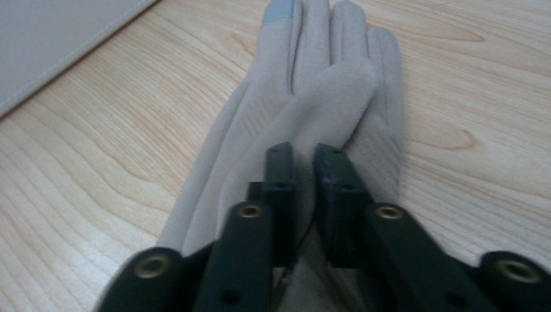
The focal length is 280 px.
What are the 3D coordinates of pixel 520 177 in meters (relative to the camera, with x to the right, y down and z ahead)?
(0.095, 0.008, 0.109)

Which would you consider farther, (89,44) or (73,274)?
(89,44)

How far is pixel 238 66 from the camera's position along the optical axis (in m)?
0.158

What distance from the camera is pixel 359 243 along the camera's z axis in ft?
0.240

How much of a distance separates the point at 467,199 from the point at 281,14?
0.402 ft

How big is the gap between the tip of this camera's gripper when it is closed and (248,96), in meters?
0.040

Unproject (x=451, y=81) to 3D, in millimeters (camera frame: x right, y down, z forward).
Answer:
(85, -36, 135)

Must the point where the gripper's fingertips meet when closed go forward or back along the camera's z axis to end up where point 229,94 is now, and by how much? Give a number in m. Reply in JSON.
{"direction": "forward", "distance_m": 0.037}

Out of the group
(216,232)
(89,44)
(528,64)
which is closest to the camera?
(216,232)

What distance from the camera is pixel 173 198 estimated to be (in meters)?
0.123

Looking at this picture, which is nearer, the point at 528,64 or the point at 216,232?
the point at 216,232

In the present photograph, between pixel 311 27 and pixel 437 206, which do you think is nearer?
pixel 437 206

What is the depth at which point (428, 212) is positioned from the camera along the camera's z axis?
0.351ft

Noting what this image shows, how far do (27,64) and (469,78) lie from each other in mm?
232

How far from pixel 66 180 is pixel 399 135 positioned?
15.1 centimetres

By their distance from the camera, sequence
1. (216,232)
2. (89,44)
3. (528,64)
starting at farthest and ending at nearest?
(89,44) → (528,64) → (216,232)

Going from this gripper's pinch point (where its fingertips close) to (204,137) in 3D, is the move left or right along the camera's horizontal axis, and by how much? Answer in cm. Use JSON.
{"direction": "left", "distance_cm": 4.3}

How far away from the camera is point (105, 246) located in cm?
11.6

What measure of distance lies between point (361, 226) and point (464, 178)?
67 millimetres

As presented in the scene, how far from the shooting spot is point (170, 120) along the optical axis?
0.476 feet

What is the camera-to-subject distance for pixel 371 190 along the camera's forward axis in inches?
3.69

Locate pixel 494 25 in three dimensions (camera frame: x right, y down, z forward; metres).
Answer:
(0.117, -0.070, 0.150)

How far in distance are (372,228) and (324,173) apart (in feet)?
0.073

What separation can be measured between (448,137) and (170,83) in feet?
0.466

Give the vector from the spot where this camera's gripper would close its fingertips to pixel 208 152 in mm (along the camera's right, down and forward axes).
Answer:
(-36, -8, 2)

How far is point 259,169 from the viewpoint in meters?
0.098

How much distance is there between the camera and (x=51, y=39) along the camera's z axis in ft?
0.521
